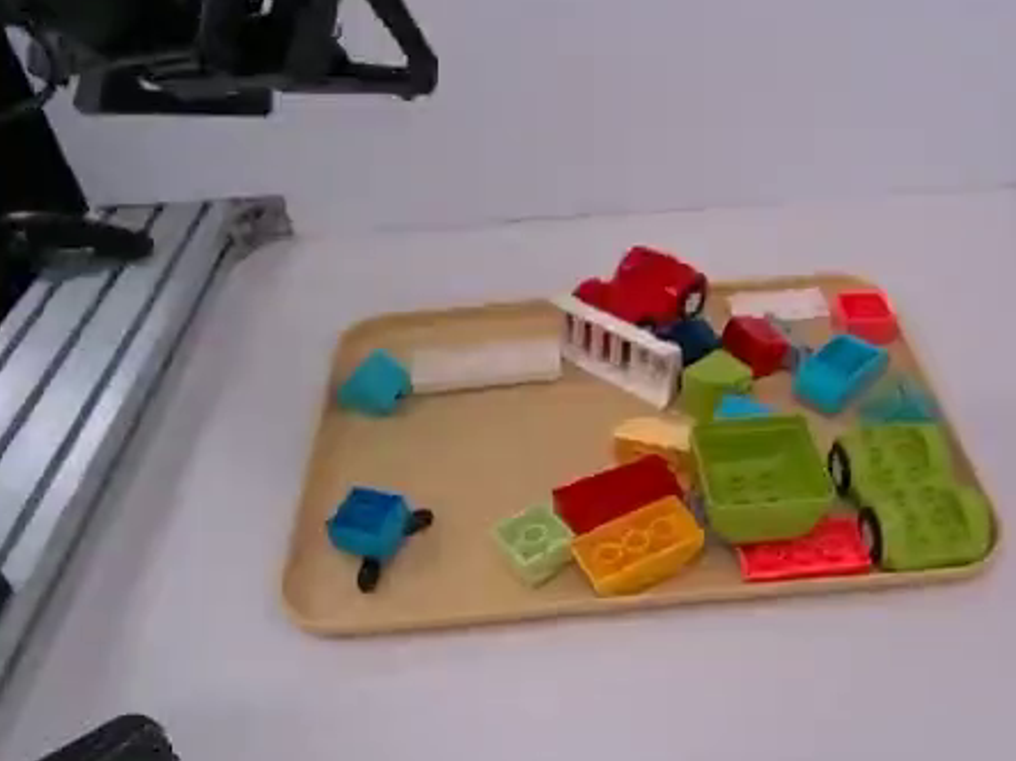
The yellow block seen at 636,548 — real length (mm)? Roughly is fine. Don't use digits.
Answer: Sixty-two millimetres
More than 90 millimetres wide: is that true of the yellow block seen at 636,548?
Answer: No
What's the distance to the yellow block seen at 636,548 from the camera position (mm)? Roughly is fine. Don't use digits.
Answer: Four hundred fifty-nine millimetres
